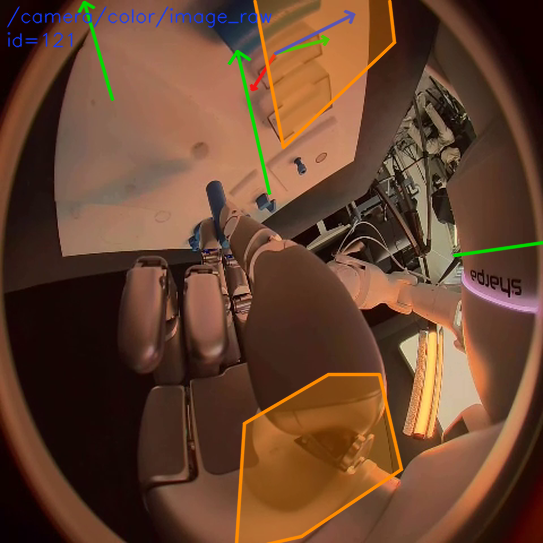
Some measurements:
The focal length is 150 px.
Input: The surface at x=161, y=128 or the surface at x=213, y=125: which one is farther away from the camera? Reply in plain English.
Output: It would be the surface at x=213, y=125.
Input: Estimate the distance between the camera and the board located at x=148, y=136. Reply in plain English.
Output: That's 8.7 cm.
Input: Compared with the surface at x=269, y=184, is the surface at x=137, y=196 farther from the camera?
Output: no
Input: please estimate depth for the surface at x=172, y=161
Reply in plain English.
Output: I'd estimate 12.3 cm.
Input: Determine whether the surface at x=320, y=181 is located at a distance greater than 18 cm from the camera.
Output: yes
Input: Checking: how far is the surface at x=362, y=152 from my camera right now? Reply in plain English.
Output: 26.4 cm.
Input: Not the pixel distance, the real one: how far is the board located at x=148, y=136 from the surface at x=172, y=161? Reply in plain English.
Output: 3.7 cm or so.
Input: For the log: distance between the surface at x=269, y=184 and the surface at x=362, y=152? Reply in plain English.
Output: They're about 23.5 cm apart.
